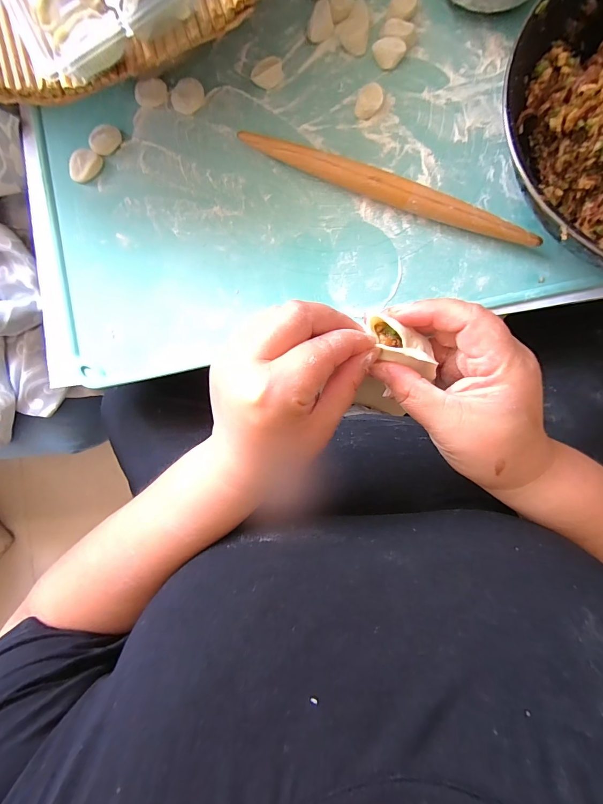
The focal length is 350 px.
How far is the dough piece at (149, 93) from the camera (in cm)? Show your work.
Opposite edges: (134, 93), (168, 93)
True span ≈ 3.9 cm
Span in pixels = 168 − 134 = 34 px
Depth = focal length × true span / span in pixels = 350 × 3.9 / 34 = 40.1 cm
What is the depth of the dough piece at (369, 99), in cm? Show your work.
Opposite edges: (369, 83), (369, 119)
True span ≈ 3.8 cm
Span in pixels = 119 − 83 = 36 px
Depth = focal length × true span / span in pixels = 350 × 3.8 / 36 = 36.9 cm
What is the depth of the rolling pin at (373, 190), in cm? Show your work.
Opposite edges: (237, 133), (540, 246)
True span ≈ 33.4 cm
Span in pixels = √((540 − 237)² + (246 − 133)²) = 323 px
Depth = focal length × true span / span in pixels = 350 × 33.4 / 323 = 36.2 cm
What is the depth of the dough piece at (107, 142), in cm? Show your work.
Opposite edges: (88, 140), (123, 140)
True span ≈ 4.0 cm
Span in pixels = 123 − 88 = 35 px
Depth = focal length × true span / span in pixels = 350 × 4.0 / 35 = 40.0 cm
